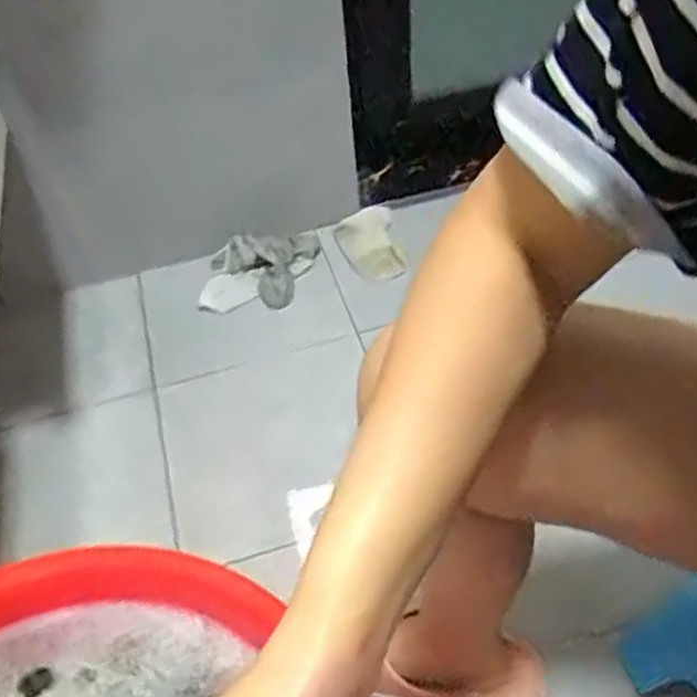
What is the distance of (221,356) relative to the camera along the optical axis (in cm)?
103.6

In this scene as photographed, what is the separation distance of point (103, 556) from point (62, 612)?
0.065 metres

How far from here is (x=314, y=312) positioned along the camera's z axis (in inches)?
42.15

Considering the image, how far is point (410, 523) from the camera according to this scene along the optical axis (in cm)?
30.2

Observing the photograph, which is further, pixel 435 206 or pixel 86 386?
pixel 435 206

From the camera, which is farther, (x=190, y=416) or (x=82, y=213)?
(x=82, y=213)

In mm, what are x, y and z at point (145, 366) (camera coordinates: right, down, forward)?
(-290, 26, 1035)

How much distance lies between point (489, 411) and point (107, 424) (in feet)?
2.606

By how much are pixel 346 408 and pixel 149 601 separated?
42.0 cm

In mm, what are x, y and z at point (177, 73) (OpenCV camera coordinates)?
(-262, -421, 1137)

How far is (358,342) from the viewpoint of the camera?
3.382 ft

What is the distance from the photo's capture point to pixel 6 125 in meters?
0.925

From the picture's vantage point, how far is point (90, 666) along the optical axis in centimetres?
62.0

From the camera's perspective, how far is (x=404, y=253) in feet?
3.643

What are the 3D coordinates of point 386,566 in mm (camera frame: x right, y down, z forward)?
(16, 91, 295)

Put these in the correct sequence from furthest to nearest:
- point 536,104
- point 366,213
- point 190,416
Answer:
point 366,213 > point 190,416 > point 536,104

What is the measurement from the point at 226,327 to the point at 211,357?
58 mm

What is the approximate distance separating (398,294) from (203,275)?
308 mm

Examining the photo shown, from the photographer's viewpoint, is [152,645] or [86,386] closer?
[152,645]

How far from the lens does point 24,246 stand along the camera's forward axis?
1.052 m

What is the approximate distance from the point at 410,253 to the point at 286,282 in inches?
7.67

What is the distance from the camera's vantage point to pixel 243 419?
97.9 cm

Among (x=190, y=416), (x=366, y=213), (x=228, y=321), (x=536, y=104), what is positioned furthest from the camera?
(x=366, y=213)
